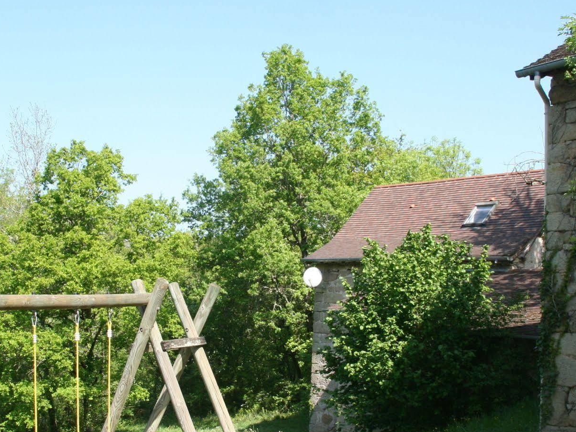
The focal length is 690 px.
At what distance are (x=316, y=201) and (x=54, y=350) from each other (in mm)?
8703

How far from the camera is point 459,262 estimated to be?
11.3m

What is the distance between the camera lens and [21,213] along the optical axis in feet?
84.1

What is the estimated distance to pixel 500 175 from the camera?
52.9 feet

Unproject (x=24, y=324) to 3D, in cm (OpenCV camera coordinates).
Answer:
(-677, 279, 1748)

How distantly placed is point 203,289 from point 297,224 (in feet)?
15.3

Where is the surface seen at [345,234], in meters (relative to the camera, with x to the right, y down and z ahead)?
(1.38, 0.45, 16.73)

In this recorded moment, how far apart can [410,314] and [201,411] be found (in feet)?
52.6

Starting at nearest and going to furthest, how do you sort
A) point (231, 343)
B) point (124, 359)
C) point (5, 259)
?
point (5, 259) → point (124, 359) → point (231, 343)

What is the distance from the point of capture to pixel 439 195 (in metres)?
16.5

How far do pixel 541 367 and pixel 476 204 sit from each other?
24.4ft

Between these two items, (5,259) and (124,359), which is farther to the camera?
(124,359)

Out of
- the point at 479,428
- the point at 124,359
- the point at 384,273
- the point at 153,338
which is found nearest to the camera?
the point at 153,338

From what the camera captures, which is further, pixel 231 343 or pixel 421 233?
pixel 231 343

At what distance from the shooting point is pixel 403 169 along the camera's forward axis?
26.0 metres

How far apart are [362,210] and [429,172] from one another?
13029mm

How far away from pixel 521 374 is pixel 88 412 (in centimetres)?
1306

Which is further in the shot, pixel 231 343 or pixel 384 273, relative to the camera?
pixel 231 343

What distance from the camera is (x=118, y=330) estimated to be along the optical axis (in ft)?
59.7

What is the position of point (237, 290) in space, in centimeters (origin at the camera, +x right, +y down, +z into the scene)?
(-164, 240, 2220)

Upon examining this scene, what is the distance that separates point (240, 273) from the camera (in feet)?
70.5

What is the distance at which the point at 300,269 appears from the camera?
2097 cm

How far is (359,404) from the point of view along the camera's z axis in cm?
1124
